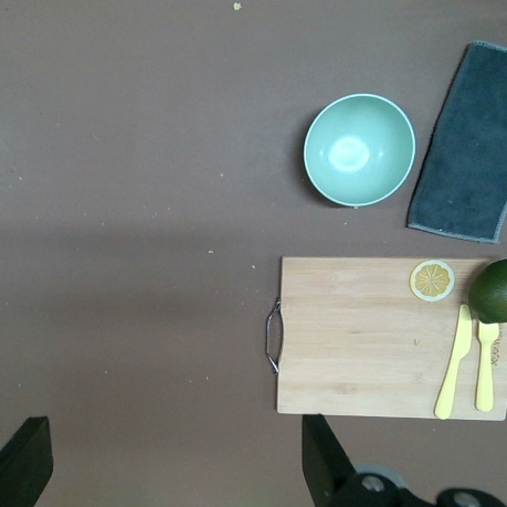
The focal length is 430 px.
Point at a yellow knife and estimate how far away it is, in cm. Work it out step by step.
Location: (464, 326)
Edges: (442, 419), (469, 309)
Size in the image = sqrt((469 - 442)^2 + (419 - 309)^2) = 113 px
True size: about 16.5 cm
Distance = focal length * true size / size in the image = 430 * 16.5 / 113 = 62.8 cm
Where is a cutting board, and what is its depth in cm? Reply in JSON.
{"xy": [366, 347], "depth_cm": 60.5}
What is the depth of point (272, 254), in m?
0.60
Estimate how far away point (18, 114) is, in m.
0.59
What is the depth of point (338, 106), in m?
0.53
